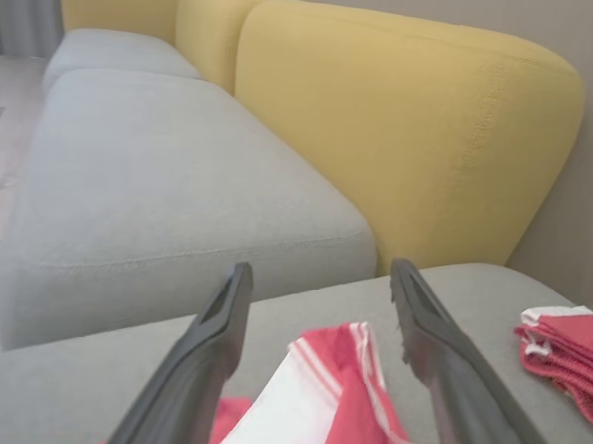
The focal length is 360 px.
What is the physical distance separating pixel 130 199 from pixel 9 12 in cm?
316.5

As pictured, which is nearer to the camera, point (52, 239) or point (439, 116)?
point (52, 239)

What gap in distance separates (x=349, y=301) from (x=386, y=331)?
5.9 centimetres

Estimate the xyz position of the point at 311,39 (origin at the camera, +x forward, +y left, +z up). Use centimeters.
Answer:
(93.5, -3.8, 46.5)

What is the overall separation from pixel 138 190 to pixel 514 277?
60.2 cm

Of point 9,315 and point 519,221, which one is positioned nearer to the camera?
point 9,315

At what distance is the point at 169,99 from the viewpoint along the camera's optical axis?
1.023m

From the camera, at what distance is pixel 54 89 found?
1.047m

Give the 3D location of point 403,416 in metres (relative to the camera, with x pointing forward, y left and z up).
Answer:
(0.264, -0.082, -0.151)

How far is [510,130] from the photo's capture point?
535mm

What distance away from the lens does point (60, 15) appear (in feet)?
9.207

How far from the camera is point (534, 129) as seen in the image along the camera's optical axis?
1.818 feet

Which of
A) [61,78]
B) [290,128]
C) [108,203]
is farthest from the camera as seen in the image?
[61,78]

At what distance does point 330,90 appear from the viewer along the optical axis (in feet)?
2.781

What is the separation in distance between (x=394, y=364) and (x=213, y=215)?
13.52 inches

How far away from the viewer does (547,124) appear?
561 millimetres

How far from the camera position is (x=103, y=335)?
31.0cm

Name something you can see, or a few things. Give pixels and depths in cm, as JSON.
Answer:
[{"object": "yellow backrest", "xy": [407, 123], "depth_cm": 63.1}]
